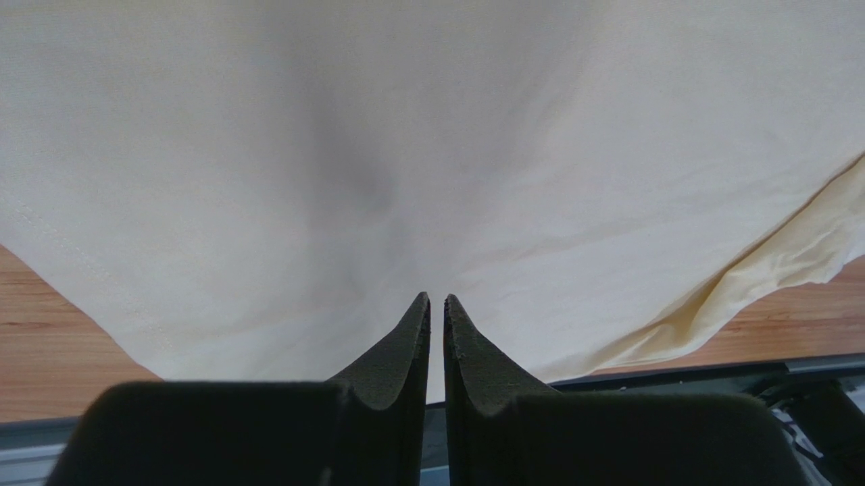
**Right or left: which way to slide the gripper toward the cloth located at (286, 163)?**
left

**Along the gripper's pointing direction, how far is the fingertip plane from the cloth? No need to be exact.**
about 4 cm

